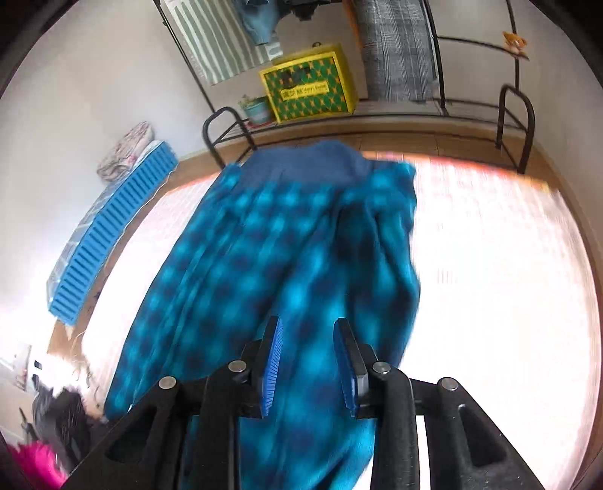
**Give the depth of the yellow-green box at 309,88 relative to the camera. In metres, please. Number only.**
0.699

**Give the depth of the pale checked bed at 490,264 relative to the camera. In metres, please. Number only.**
0.230

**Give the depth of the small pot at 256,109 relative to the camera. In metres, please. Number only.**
0.887

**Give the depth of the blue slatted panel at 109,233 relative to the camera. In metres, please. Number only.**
1.364

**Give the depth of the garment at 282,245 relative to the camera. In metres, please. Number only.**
0.334

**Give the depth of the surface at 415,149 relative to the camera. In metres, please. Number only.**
0.859

